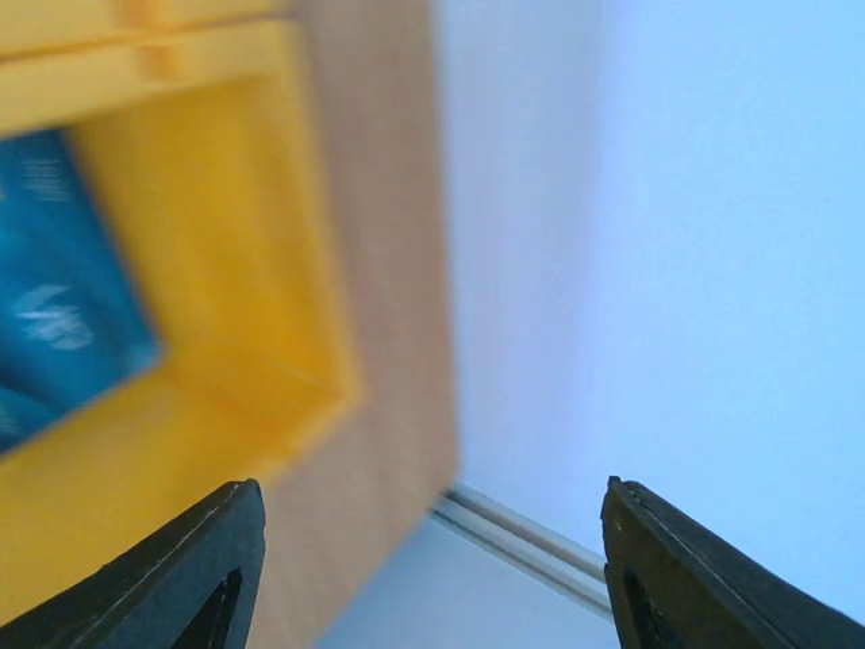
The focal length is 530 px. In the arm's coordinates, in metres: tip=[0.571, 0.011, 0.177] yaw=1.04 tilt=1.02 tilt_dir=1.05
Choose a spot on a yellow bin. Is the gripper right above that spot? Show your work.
Yellow bin: at (187, 118)
Where the gripper would land: (49, 329)
Error right in the picture ~ 0.036 m
Error up in the picture ~ 0.059 m
Picture right, in the arm's axes = (cos(yaw), sin(yaw)) = (cos(1.04), sin(1.04)) = (0.506, 0.862)
Picture up, in the arm's axes = (-sin(yaw), cos(yaw)) = (-0.862, 0.506)
Move = error right * picture right + error up * picture up = 0.036 * (0.506, 0.862) + 0.059 * (-0.862, 0.506) = (-0.033, 0.061) m
Target = tip + move = (0.571, 0.011) + (-0.033, 0.061) = (0.538, 0.072) m
Length of the move = sqrt((-0.033)**2 + 0.061**2) = 0.069 m
Lined up (within 0.02 m)? 0.069 >= 0.02, so no
